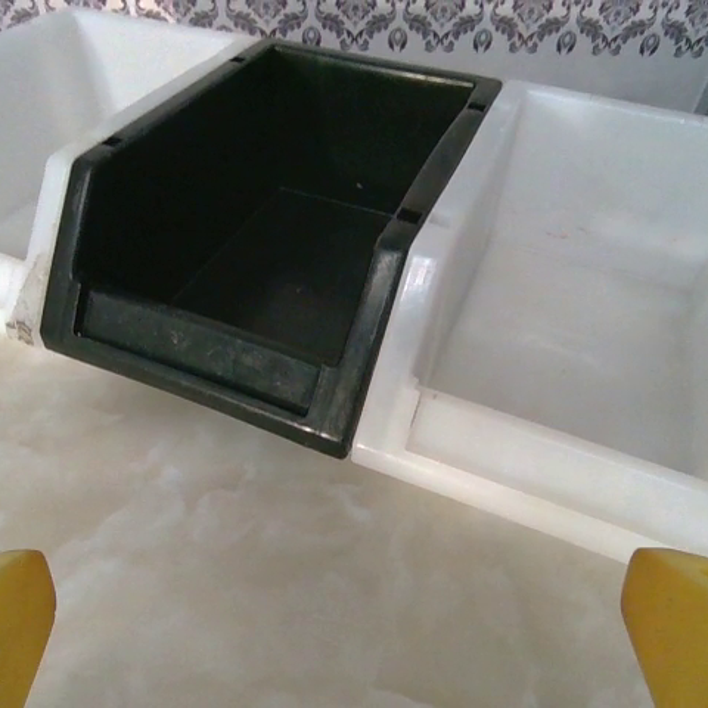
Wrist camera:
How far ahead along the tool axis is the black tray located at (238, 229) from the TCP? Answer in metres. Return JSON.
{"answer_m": 0.236}

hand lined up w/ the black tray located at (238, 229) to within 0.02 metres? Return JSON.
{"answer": false}

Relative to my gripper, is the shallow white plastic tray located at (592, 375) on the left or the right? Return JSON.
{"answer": "right"}

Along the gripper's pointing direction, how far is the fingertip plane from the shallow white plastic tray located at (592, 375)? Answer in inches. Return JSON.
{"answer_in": 5.8}

